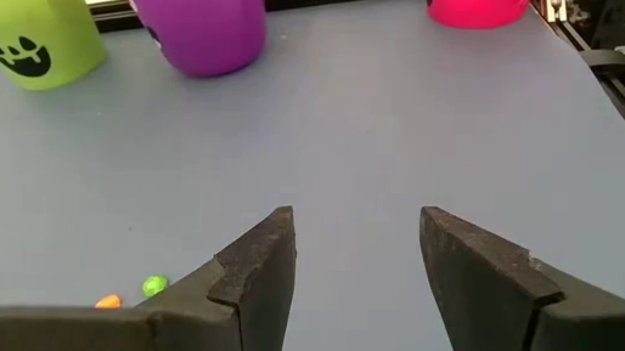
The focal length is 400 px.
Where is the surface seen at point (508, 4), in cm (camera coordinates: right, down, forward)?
(20.5, -17.9, 39.9)

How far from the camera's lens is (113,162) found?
352 millimetres

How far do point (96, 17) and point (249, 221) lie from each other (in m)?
0.468

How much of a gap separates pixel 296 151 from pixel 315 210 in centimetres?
6.6

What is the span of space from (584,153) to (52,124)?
48.7cm

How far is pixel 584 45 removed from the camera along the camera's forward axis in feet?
1.230

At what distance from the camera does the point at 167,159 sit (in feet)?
1.127

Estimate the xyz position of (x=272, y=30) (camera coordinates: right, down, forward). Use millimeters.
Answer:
(-49, -181, 487)

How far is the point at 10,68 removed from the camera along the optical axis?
446 mm

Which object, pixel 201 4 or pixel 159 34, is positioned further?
pixel 159 34

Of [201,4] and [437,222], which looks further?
[201,4]

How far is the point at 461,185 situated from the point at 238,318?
0.798 feet

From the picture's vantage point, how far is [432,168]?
0.949 ft

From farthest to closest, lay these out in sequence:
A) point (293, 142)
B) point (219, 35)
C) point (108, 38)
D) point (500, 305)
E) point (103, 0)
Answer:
point (103, 0), point (108, 38), point (219, 35), point (293, 142), point (500, 305)

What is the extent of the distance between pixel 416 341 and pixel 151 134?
0.293 m

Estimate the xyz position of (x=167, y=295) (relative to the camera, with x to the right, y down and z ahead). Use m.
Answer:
(-0.023, 0.019, 0.063)

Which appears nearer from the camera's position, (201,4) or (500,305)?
(500,305)

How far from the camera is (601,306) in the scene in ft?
0.186

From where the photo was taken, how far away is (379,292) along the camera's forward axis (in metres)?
0.230

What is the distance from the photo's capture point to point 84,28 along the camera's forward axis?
46.1 centimetres

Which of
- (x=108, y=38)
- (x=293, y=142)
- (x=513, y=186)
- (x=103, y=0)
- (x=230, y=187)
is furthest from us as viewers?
(x=103, y=0)

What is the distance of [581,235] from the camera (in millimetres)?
234

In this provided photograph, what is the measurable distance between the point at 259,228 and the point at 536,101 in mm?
314
